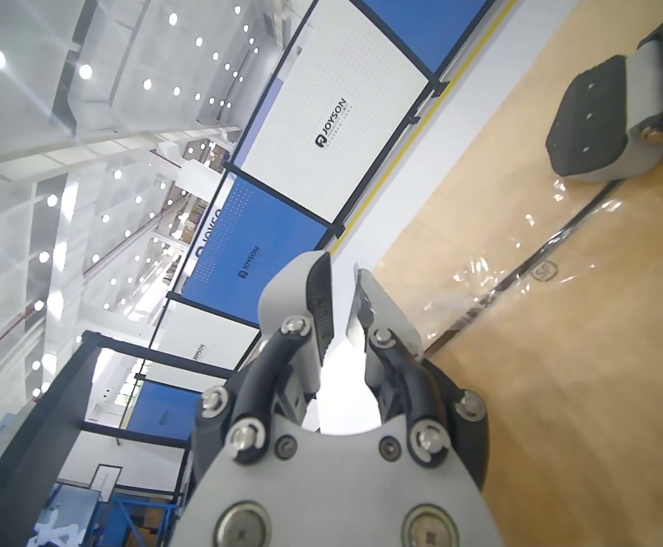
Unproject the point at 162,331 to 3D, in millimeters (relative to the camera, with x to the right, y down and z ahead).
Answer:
(-1685, 557, 2303)

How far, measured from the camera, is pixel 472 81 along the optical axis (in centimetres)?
168.4

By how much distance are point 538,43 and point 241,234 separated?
8.092ft

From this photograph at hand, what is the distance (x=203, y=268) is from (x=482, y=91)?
100.92 inches

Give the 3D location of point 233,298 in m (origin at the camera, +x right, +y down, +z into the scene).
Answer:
(-1.062, 0.249, 2.500)

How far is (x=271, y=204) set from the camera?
2.218 metres

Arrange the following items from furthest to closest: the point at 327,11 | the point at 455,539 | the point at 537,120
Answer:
1. the point at 327,11
2. the point at 537,120
3. the point at 455,539

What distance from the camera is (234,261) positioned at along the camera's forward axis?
2343 millimetres

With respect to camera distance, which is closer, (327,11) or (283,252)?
(327,11)

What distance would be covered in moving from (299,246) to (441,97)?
1782 millimetres

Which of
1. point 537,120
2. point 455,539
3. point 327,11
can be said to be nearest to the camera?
point 455,539

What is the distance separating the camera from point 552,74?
0.494 ft

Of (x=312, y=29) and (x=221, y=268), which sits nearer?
(x=312, y=29)

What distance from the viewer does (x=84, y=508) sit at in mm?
1491

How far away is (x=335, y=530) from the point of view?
0.166 feet

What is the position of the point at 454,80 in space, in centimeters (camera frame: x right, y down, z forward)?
(93.2, -155.9, 191.1)

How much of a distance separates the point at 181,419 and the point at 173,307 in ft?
4.543

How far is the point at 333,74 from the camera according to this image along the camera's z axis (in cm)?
182.5

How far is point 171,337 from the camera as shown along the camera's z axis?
2338mm

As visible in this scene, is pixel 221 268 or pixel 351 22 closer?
pixel 351 22

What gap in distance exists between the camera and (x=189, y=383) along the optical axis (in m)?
2.515

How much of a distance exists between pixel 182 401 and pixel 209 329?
881mm

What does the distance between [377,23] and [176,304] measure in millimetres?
2794
